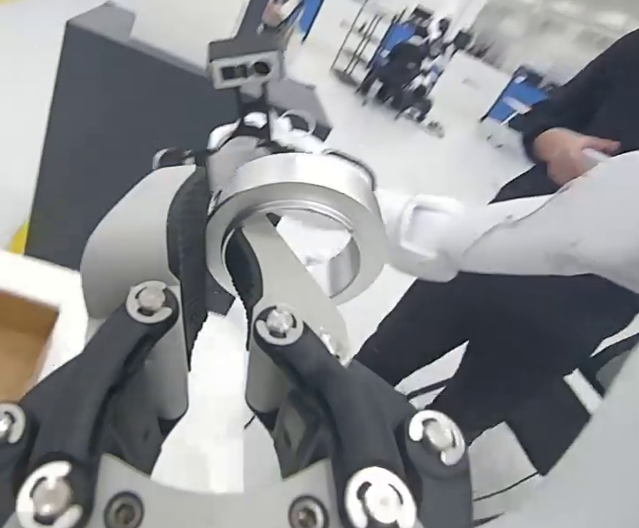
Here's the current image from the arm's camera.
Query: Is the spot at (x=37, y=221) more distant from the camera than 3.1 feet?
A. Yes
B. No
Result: A. Yes
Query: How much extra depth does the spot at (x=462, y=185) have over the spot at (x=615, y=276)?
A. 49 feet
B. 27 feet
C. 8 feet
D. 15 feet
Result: D. 15 feet
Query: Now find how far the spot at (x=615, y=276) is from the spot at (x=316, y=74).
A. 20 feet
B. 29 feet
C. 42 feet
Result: A. 20 feet
